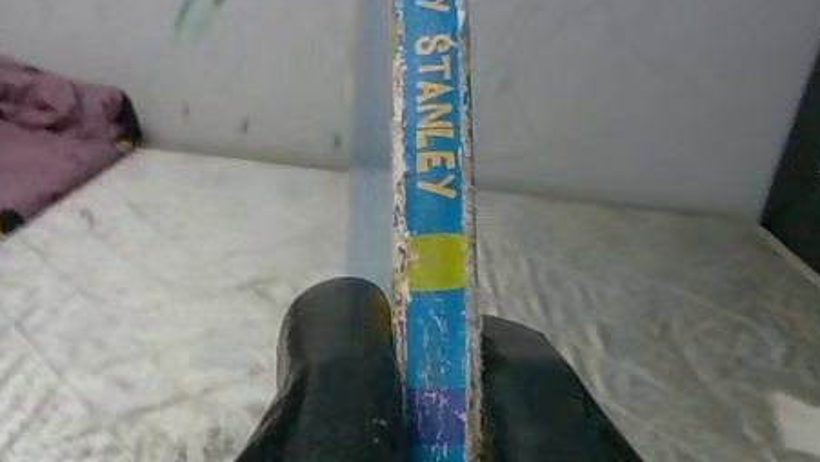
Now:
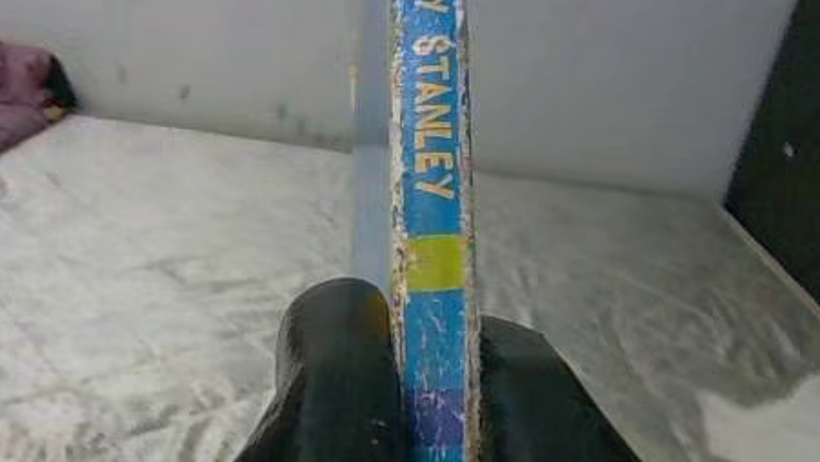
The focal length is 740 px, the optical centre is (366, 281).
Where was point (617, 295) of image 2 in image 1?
[673, 308]
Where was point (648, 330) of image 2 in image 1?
[707, 339]
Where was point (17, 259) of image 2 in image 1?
[120, 282]
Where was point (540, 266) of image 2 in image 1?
[598, 282]
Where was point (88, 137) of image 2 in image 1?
[158, 168]
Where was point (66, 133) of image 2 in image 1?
[137, 165]
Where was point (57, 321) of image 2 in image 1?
[168, 337]
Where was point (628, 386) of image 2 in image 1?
[697, 390]
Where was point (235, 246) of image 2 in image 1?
[315, 268]
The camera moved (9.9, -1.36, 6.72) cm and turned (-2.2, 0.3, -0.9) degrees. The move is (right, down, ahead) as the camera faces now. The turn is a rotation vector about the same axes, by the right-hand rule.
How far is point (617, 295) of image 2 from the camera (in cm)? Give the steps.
Same point in image 1: (673, 308)
Lens distortion: small
Without the rotation = (673, 308) rotated by (2.2, -0.3, 0.9) degrees = (668, 284)
Disparity in x = 668 - 617 = 51 px
Pixels from centre = 668 - 366 = 302 px
Depth = (focal length * move right - pixels from centre * move ahead) / disparity = (740 * 9.9 - 302 * 6.72) / 51 = (7326 - 2029.44) / 51 = 5296.56 / 51 = 103.9 cm
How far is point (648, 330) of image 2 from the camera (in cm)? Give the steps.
Same point in image 1: (707, 339)
Lens distortion: small
Without the rotation = (707, 339) rotated by (2.2, -0.3, 0.9) degrees = (701, 316)
Disparity in x = 701 - 648 = 53 px
Pixels from centre = 701 - 366 = 335 px
Depth = (focal length * move right - pixels from centre * move ahead) / disparity = (740 * 9.9 - 335 * 6.72) / 53 = (7326 - 2251.2) / 53 = 5074.8 / 53 = 95.8 cm
